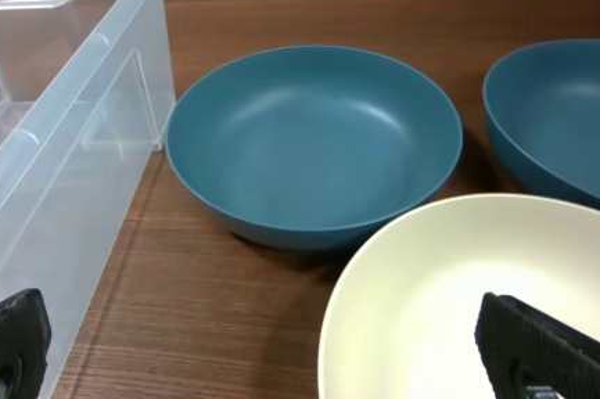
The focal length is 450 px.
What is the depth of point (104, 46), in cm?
23.9
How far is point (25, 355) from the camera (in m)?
0.09
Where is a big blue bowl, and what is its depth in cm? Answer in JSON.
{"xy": [313, 142], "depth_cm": 36.1}
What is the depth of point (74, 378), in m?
0.24
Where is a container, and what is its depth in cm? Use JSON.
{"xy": [6, 82], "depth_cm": 42.4}
